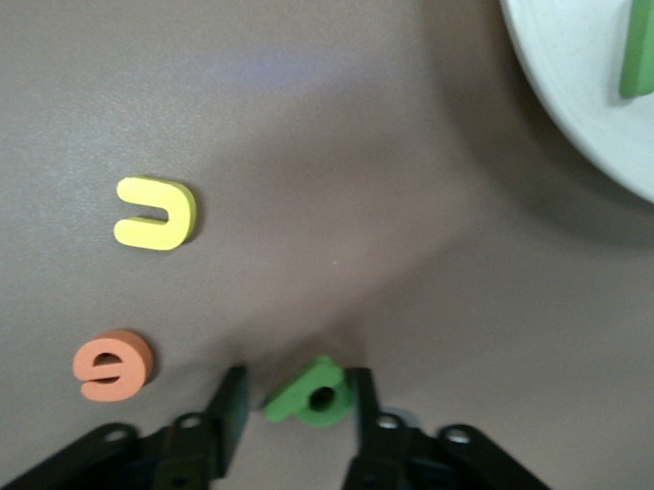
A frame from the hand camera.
For this image, determine the depth of the spot at (277,447). Use centimeters. Round it.
16 cm
What depth would a depth sensor at the camera report for the spot at (202,290) in centimeters? Round it.
15 cm
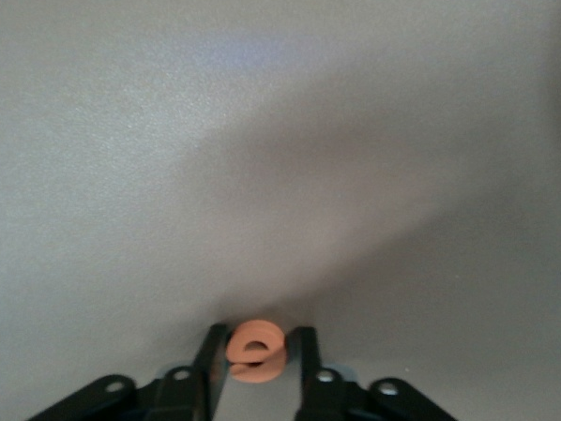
For this image, determine the depth of the spot at (101,140). Use centimeters. Round it.
14 cm
What depth would a depth sensor at the camera report for the spot at (218,68) in centimeters? Round it.
13 cm
